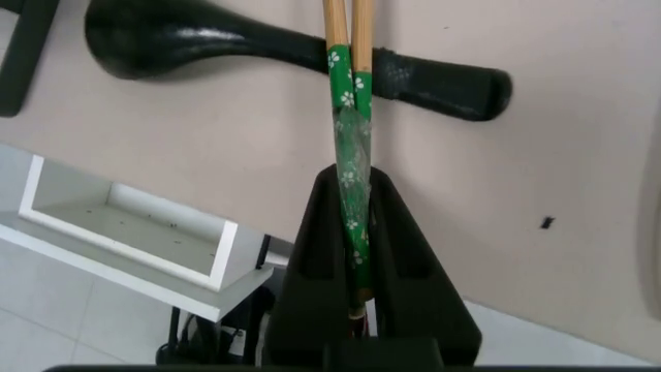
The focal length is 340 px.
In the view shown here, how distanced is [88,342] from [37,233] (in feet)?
2.678

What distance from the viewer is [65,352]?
106.1cm

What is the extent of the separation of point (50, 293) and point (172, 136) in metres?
1.260

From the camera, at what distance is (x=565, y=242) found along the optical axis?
106 millimetres

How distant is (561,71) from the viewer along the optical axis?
105 mm

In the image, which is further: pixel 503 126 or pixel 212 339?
pixel 212 339

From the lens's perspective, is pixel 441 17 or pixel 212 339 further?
pixel 212 339

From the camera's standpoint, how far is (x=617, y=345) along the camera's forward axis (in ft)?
0.348

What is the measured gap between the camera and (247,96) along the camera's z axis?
129 millimetres

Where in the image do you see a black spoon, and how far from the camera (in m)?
(207, 47), 0.117 m

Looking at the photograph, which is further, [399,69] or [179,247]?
[179,247]

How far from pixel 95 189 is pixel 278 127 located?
59.2 centimetres

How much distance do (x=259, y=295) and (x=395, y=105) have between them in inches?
27.86

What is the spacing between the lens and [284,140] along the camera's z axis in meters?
0.127

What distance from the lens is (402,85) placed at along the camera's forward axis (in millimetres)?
111

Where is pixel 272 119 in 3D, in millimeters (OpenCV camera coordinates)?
(-21, -25, 128)

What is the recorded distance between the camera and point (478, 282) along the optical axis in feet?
0.362

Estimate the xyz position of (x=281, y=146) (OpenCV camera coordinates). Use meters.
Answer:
(-0.018, -0.015, 0.127)
